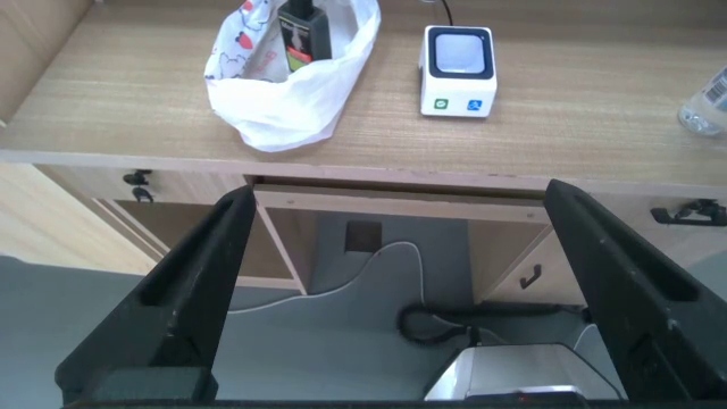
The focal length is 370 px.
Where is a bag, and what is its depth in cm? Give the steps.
Position in the image: (281, 106)
Edge pixels: (205, 76), (358, 76)
Span in the image = 358 − 205 = 153 px
Actual span ≈ 19.5 cm
Distance from the camera = focal length × actual span ÷ span in the image = 370 × 19.5 ÷ 153 = 47.2 cm
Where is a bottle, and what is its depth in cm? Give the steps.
Position in the image: (303, 18)
Edge pixels: (283, 37), (329, 27)
Span in the image = √((329 − 283)² + (37 − 27)²) = 47 px
Actual span ≈ 6.5 cm
Distance from the camera = focal length × actual span ÷ span in the image = 370 × 6.5 ÷ 47 = 51.2 cm
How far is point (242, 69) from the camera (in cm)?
51.1
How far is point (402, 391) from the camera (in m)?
1.004
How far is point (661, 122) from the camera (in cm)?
52.8
